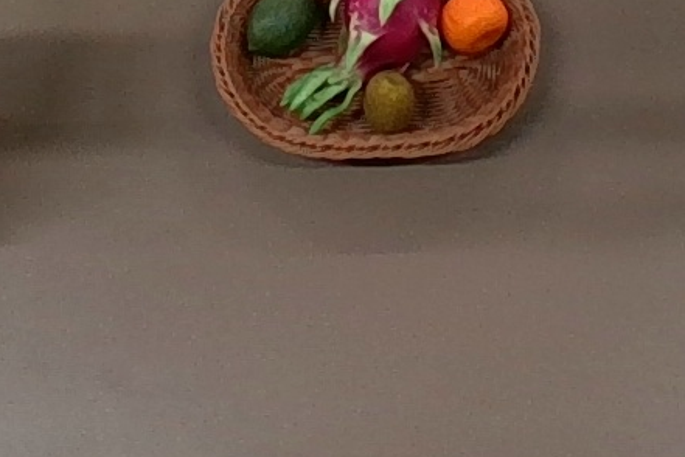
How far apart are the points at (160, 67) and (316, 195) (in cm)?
23.3
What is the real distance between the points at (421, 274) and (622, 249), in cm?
21.2
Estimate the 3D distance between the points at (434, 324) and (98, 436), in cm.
35.3
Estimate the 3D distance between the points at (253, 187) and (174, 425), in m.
0.25
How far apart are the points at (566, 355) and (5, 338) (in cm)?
57.3
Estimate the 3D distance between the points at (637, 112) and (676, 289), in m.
0.20
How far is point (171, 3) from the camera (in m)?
1.18
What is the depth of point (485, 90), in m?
1.12
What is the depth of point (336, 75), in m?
1.09
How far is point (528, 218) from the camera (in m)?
1.09
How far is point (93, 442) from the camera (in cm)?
101.8
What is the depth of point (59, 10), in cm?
118.3
